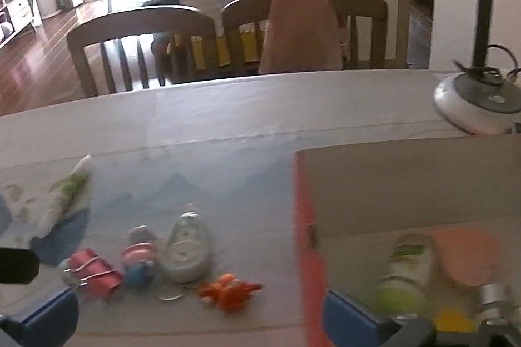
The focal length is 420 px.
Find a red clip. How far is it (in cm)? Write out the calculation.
Pixel: (94, 276)
Edges: (70, 256), (114, 293)
Span in pixels = √((114 − 70)² + (293 − 256)²) = 57 px
True span ≈ 5.5 cm
Distance = focal length × true span ÷ span in pixels = 420 × 5.5 ÷ 57 = 40.5 cm
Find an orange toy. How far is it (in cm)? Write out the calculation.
Pixel: (228, 292)
Edges: (202, 284), (249, 300)
Span in pixels = √((249 − 202)² + (300 − 284)²) = 50 px
True span ≈ 4.6 cm
Distance = focal length × true span ÷ span in pixels = 420 × 4.6 ÷ 50 = 38.6 cm
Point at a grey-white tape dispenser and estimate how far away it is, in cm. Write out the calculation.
Pixel: (189, 251)
Edges: (163, 247), (212, 247)
Span in pixels = 212 − 163 = 49 px
True span ≈ 4.9 cm
Distance = focal length × true span ÷ span in pixels = 420 × 4.9 ÷ 49 = 42.0 cm
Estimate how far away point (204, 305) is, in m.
0.364
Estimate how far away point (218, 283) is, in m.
0.369
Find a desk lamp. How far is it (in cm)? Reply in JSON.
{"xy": [481, 101], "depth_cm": 48.4}
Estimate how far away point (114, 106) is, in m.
0.679
